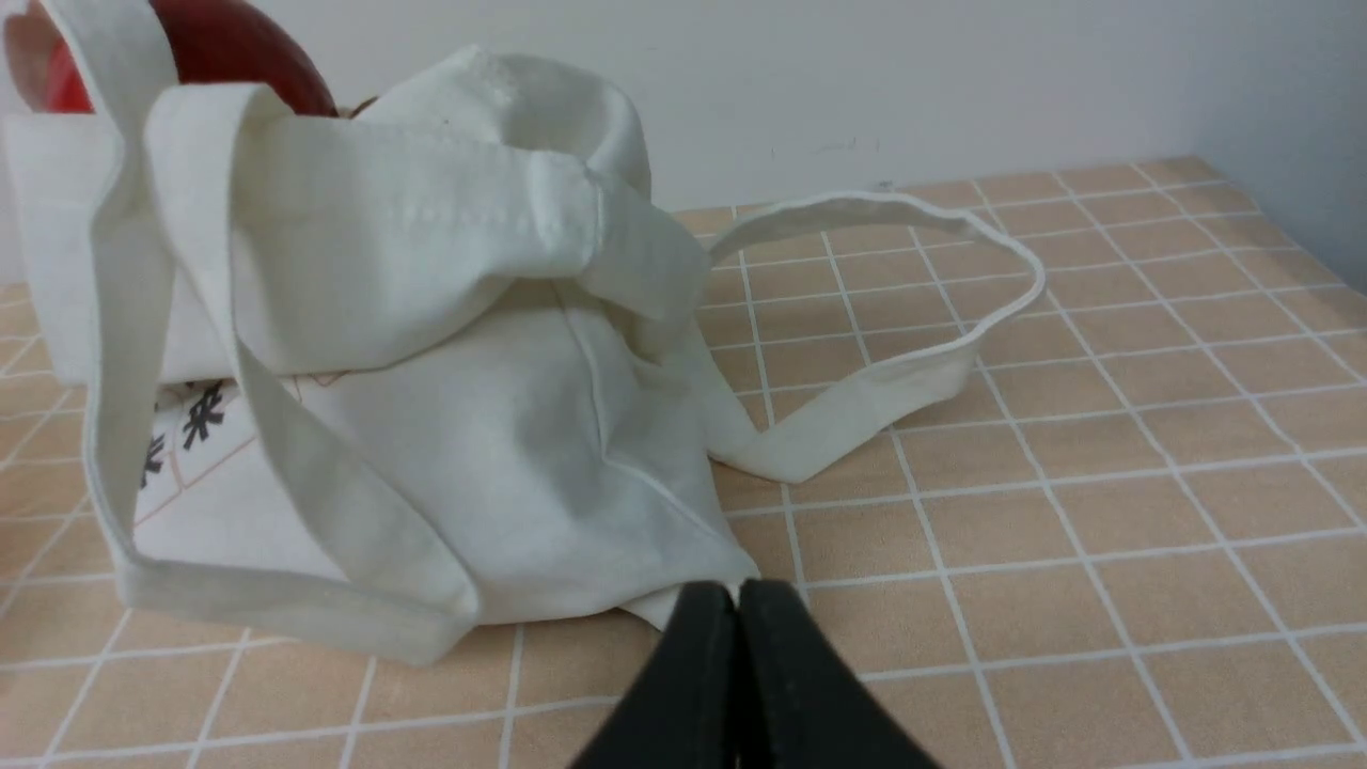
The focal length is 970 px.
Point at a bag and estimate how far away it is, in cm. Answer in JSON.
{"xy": [406, 276], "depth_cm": 23.8}
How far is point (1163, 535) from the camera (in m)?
0.34
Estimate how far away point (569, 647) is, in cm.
31.8
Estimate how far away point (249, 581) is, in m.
0.21
